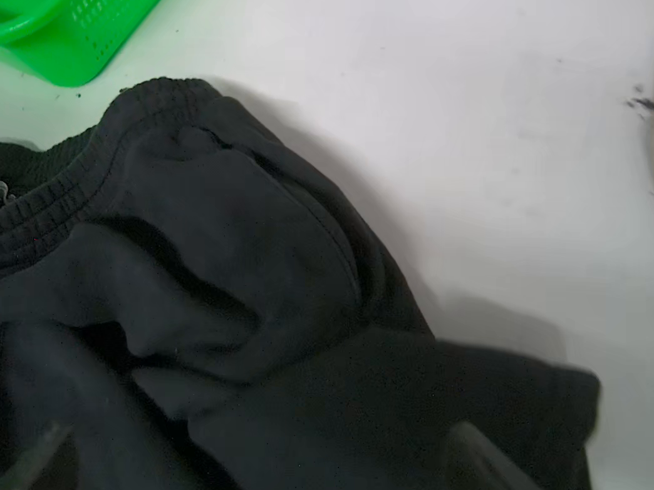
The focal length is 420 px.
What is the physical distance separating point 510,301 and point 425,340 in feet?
0.296

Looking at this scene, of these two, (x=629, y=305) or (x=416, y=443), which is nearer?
(x=416, y=443)

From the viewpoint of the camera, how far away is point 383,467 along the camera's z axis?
7.74 inches

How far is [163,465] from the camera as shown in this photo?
0.649ft

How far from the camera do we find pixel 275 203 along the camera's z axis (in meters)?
0.235

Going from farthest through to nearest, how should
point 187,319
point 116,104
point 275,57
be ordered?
point 275,57 > point 116,104 > point 187,319

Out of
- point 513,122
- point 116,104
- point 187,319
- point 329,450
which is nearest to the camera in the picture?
point 329,450

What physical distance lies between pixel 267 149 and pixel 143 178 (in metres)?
0.085

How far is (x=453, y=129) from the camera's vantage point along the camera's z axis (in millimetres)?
322

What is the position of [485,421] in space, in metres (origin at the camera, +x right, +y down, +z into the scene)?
(0.067, 0.072, 0.208)

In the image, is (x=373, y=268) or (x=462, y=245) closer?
(x=373, y=268)

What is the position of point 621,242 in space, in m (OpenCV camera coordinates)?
(0.173, -0.004, 0.285)

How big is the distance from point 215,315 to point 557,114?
0.270m

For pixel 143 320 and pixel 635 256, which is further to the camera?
pixel 635 256

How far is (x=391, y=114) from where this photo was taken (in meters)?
0.332

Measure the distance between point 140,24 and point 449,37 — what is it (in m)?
0.297

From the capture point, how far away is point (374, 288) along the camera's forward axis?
0.239 meters

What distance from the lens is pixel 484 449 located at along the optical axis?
0.302ft

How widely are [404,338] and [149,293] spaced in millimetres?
142

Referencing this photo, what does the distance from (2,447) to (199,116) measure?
21.0 centimetres

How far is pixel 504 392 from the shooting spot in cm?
21.1

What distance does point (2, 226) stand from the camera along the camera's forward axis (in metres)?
0.256

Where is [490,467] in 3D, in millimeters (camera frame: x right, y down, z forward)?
(29, 38, 88)
